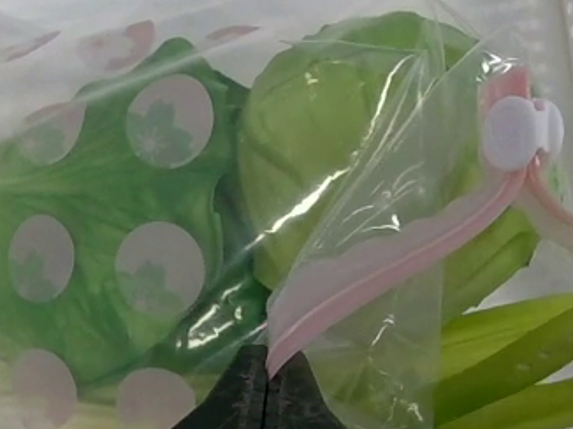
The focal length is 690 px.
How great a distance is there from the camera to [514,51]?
0.34 m

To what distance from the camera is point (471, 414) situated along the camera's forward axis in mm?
151

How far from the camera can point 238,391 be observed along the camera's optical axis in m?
0.11

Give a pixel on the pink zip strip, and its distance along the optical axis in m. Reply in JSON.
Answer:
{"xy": [375, 268], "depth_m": 0.141}

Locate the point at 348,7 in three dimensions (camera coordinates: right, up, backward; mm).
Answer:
(29, 96, -333)

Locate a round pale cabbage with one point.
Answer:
(322, 118)

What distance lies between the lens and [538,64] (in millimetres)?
351

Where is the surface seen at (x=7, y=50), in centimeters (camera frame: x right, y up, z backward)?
(-11.9, 6.9, -30.2)

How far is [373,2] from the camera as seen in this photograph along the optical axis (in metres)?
0.33

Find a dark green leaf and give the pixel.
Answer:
[85,232]

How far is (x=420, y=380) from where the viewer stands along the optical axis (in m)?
0.15

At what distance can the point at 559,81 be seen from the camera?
1.150 feet

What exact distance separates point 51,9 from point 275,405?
26.0 cm

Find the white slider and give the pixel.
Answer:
(521, 129)

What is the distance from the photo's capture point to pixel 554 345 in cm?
14.0
